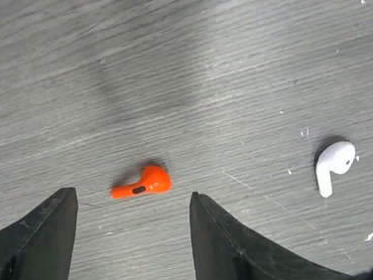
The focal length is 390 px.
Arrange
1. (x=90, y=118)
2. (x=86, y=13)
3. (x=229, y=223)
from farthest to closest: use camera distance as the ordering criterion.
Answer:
(x=90, y=118) > (x=86, y=13) > (x=229, y=223)

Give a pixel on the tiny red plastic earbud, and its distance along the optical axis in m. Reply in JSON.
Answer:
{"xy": [144, 182], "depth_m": 0.193}

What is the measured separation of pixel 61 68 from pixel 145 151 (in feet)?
0.189

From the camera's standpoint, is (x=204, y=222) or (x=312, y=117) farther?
(x=312, y=117)

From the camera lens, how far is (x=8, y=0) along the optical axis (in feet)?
0.507

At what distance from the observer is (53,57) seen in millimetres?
168

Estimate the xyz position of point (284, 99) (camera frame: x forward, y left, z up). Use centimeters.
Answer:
(19.0, -4.5, 1.9)

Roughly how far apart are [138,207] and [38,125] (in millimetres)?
70

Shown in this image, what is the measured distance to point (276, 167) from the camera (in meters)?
0.208

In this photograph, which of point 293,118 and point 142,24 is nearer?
point 142,24

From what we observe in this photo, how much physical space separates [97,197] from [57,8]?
98mm

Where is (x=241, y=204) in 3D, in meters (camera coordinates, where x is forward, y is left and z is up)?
(0.218, -0.030, -0.036)

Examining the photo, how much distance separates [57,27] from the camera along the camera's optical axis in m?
0.162

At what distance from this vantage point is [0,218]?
0.679 ft

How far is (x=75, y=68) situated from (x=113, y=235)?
10.1 cm

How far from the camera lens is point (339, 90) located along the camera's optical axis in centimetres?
19.0

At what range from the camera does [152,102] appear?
18.3cm

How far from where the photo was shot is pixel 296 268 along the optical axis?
0.253 feet
